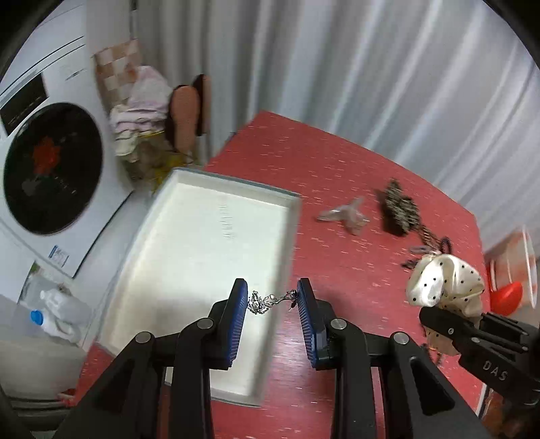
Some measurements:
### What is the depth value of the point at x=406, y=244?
It's about 33.4 cm away.

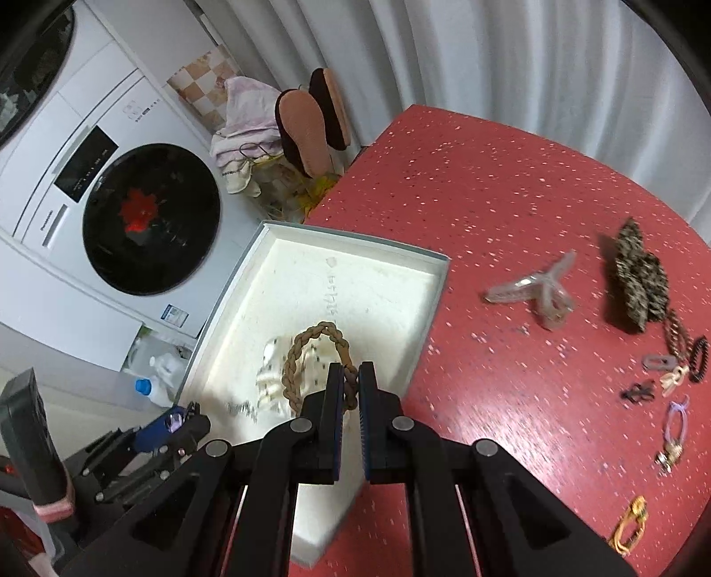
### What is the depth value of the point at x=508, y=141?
It's about 28.4 cm away.

